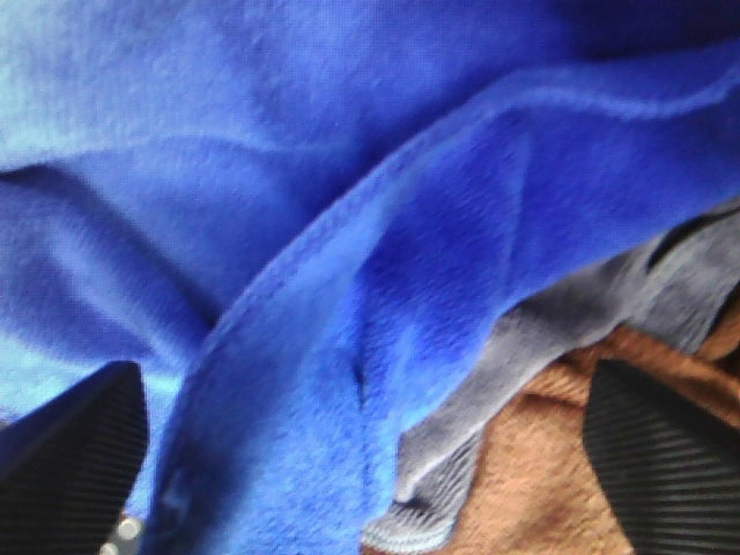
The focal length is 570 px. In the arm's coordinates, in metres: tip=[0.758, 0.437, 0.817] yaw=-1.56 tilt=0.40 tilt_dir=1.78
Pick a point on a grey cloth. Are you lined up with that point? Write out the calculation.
Grey cloth: at (668, 297)
Spot straight below the gripper: (376, 386)
Gap right in the image ≈ 0.056 m
Gap up in the image ≈ 0.016 m
Image right, in the arm's axes = (cos(yaw), sin(yaw)) = (cos(-1.56), sin(-1.56)) = (0.011, -1.000)
Image up, in the arm's axes = (-sin(yaw), cos(yaw)) = (1.000, 0.011)
Move = gap right · image right + gap up · image up = 0.056 · (0.011, -1.000) + 0.016 · (1.000, 0.011) = (0.017, -0.056) m
Goal = tip + move = (0.758, 0.437) + (0.017, -0.056) = (0.775, 0.381) m
Length of the move = √(0.017² + (-0.056)²) = 0.059 m
Lined up (within 0.02 m)? 0.059 ≥ 0.02, so no
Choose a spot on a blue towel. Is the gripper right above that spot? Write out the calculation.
Blue towel: at (283, 205)
Spot straight below the gripper: (376, 386)
Gap right in the image ≈ -0.026 m
Gap up in the image ≈ 0.036 m
Image right, in the arm's axes = (cos(yaw), sin(yaw)) = (cos(-1.56), sin(-1.56)) = (0.011, -1.000)
Image up, in the arm's axes = (-sin(yaw), cos(yaw)) = (1.000, 0.011)
Move = gap right · image right + gap up · image up = -0.026 · (0.011, -1.000) + 0.036 · (1.000, 0.011) = (0.036, 0.026) m
Goal = tip + move = (0.758, 0.437) + (0.036, 0.026) = (0.794, 0.463) m
Length of the move = √(0.036² + 0.026²) = 0.044 m
Lined up (within 0.02 m)? 0.044 ≥ 0.02, so no
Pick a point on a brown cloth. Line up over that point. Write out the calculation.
Brown cloth: at (538, 502)
Spot straight below the gripper: (376, 386)
Gap right in the image ≈ 0.037 m
Gap up in the image ≈ -0.036 m
Image right, in the arm's axes = (cos(yaw), sin(yaw)) = (cos(-1.56), sin(-1.56)) = (0.011, -1.000)
Image up, in the arm's axes = (-sin(yaw), cos(yaw)) = (1.000, 0.011)
Move = gap right · image right + gap up · image up = 0.037 · (0.011, -1.000) + (-0.036) · (1.000, 0.011) = (-0.036, -0.037) m
Goal = tip + move = (0.758, 0.437) + (-0.036, -0.037) = (0.722, 0.400) m
Length of the move = √((-0.036)² + (-0.037)²) = 0.052 m
Lined up before the move (within 0.02 m)? 0.052 ≥ 0.02, so no
